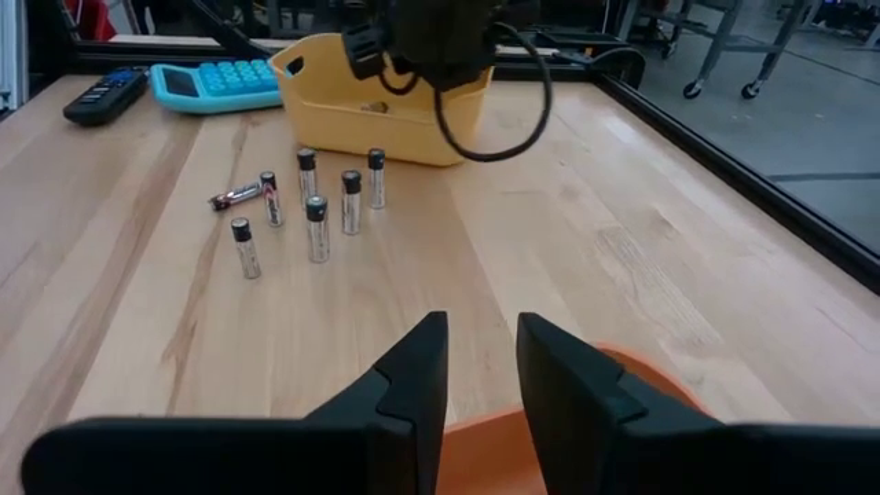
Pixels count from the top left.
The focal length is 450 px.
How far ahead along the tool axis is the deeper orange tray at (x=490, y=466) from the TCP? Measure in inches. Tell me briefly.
1.9 inches.
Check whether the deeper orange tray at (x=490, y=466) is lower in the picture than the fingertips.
Yes.
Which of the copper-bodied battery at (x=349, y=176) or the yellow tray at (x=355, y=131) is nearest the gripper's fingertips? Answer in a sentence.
The answer is the copper-bodied battery.
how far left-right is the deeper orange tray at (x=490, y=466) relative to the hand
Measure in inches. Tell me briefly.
From here, 0.4 inches right.
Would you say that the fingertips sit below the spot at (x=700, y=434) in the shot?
No.
